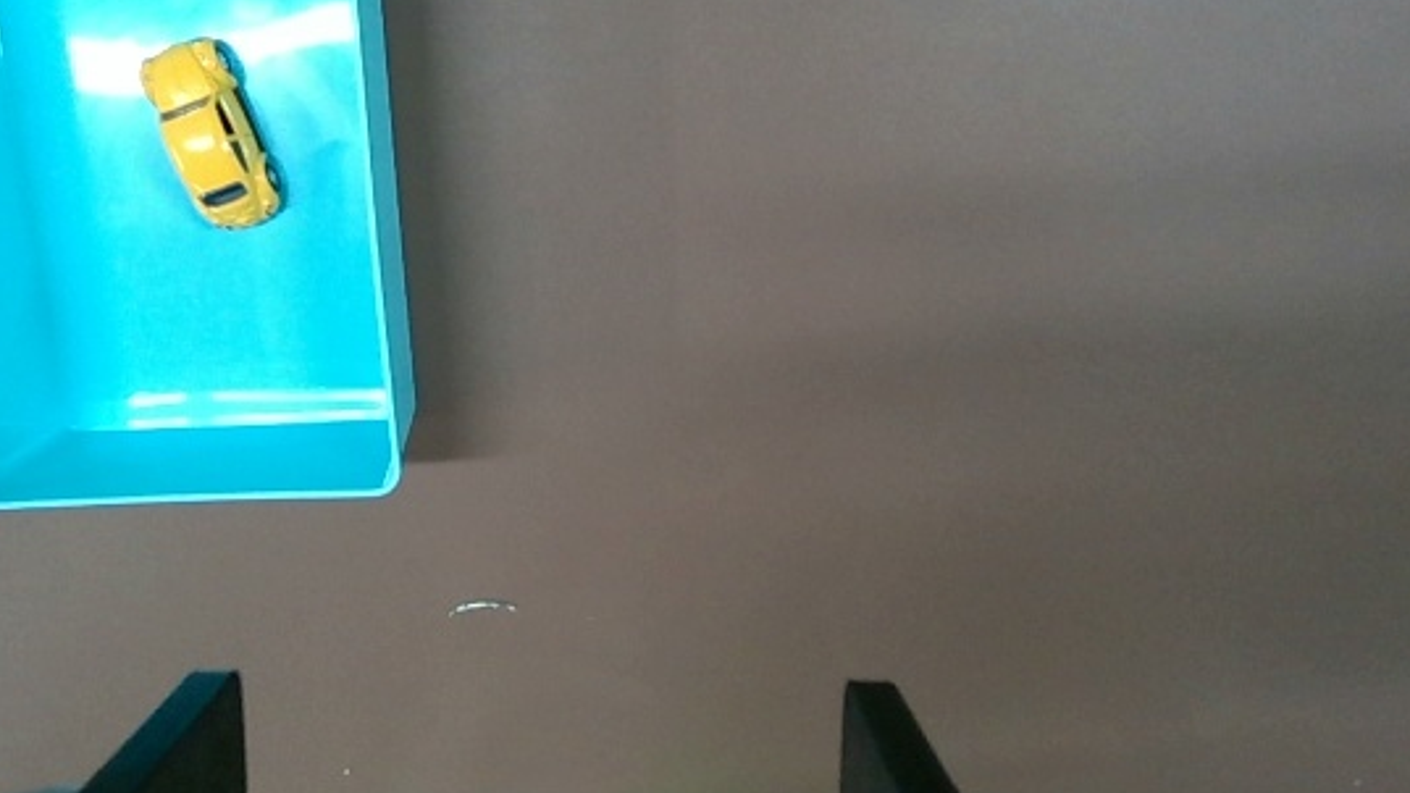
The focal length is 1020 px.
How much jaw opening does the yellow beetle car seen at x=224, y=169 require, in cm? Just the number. 4.5
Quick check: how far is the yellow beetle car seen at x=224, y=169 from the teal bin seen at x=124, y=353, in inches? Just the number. 5.8
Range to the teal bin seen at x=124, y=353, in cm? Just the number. 62.2
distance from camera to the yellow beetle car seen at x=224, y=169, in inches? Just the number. 21.9
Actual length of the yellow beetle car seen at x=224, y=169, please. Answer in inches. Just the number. 4.0
